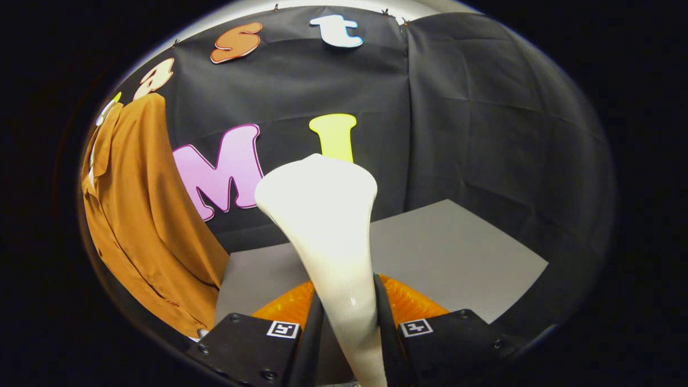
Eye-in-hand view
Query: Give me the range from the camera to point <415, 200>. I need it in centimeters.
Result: ~91.9cm
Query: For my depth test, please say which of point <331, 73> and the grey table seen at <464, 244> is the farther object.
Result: point <331, 73>
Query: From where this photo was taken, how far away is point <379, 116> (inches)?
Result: ~27.4in
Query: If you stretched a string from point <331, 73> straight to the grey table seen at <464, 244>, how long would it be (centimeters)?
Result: ~73.2cm
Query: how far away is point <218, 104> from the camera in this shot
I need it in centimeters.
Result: ~43.6cm
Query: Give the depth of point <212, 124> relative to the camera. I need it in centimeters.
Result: ~45.1cm
